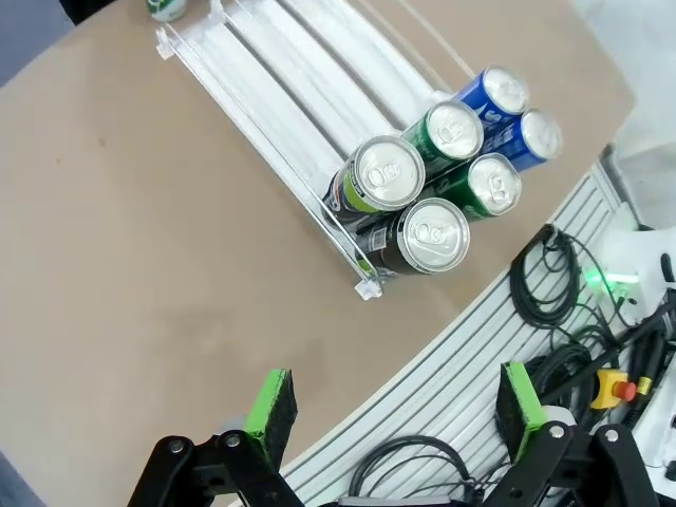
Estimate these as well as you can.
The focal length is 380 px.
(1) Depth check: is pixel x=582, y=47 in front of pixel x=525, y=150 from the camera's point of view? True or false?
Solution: False.
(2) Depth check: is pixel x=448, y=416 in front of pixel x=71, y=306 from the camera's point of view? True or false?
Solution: False.
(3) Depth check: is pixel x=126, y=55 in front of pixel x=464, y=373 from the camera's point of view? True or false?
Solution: True.
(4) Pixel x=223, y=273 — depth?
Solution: 37.4 centimetres.
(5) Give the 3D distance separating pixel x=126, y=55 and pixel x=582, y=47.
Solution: 73.7 centimetres.
